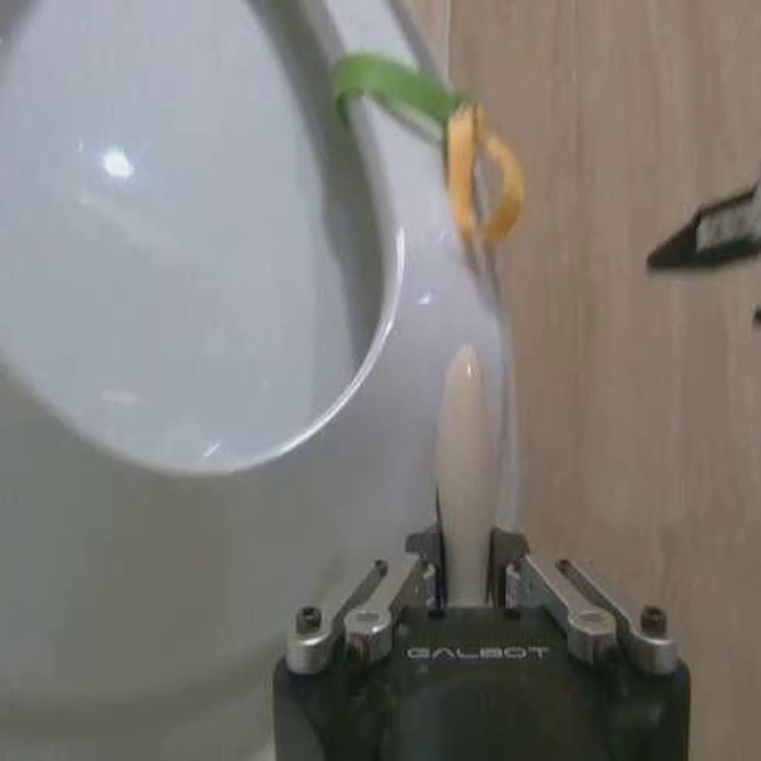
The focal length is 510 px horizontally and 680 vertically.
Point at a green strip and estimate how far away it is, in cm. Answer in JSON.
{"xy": [362, 72], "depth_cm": 31.7}
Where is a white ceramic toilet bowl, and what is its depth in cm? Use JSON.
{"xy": [210, 297], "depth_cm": 28.6}
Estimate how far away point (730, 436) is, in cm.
54.1
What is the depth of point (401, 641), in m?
0.124
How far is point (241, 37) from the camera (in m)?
0.336
